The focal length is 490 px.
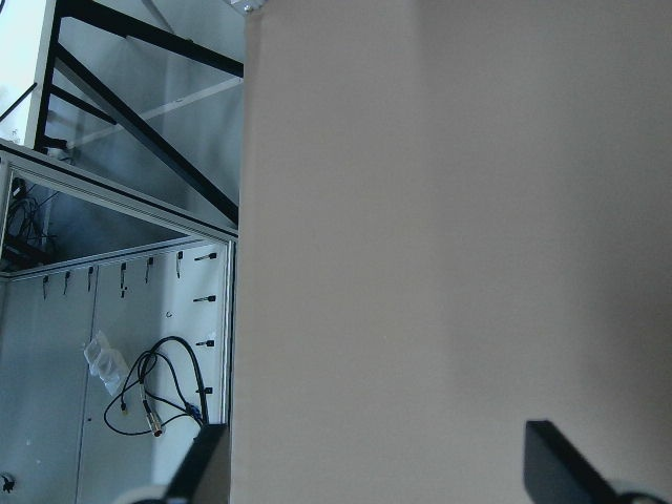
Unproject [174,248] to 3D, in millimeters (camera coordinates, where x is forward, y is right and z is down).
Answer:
(1411, -467, -19)

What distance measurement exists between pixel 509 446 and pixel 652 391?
99 millimetres

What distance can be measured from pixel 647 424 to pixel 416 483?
6.38 inches

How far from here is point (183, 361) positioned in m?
1.28

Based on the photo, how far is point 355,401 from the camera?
0.41 meters

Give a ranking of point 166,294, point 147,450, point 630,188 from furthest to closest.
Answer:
point 166,294 → point 147,450 → point 630,188

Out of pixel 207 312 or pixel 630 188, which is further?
pixel 207 312

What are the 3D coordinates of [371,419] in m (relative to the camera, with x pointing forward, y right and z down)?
(0.398, 0.028, 0.134)

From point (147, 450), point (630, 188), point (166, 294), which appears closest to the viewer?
point (630, 188)

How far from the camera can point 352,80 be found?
49.2cm

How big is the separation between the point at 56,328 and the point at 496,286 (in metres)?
1.57

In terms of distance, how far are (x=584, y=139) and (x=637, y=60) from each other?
7.4 centimetres

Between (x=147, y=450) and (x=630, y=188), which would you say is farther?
(x=147, y=450)

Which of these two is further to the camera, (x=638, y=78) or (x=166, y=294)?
(x=166, y=294)

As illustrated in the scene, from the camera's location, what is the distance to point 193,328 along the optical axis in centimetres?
130.0

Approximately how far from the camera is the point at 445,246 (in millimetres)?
411

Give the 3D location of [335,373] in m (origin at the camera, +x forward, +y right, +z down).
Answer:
(0.424, -0.001, 0.103)

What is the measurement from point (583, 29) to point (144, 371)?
1281mm

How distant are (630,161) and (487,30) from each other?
0.572 feet

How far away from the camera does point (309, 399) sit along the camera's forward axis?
0.43 m

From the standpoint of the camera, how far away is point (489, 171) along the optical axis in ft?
1.35

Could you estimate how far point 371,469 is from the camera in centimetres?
38.5

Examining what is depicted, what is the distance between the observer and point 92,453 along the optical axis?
4.343 ft
